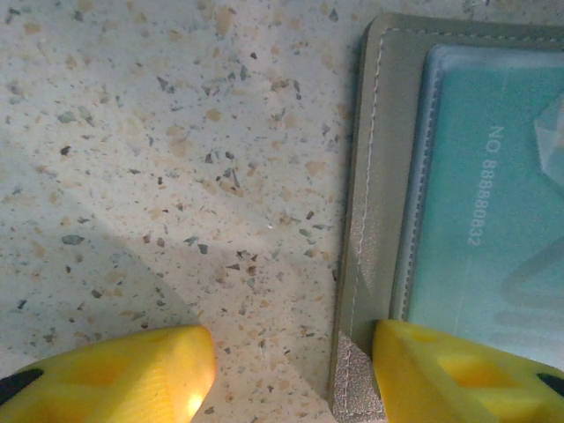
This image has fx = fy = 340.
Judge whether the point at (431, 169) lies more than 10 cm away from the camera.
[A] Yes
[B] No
B
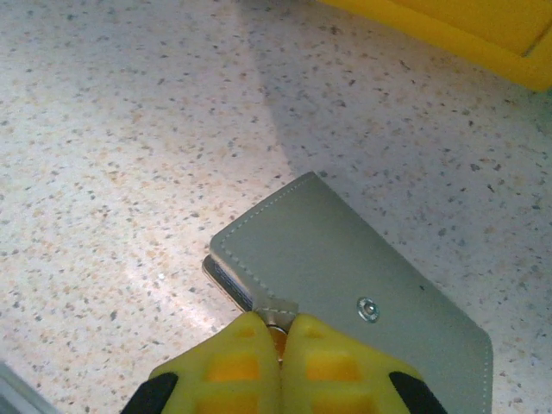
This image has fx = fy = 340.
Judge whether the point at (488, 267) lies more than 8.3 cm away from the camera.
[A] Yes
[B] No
A
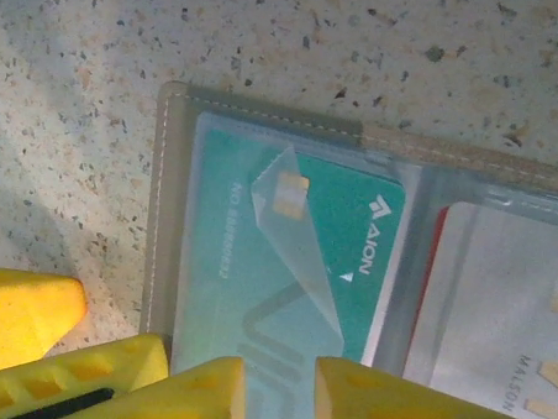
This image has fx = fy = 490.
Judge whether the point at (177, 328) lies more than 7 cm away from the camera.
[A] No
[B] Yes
B
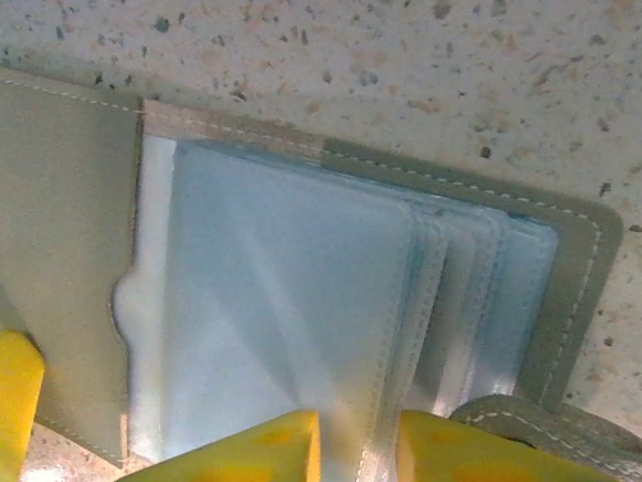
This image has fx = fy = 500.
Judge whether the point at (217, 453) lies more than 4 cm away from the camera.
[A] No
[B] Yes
B
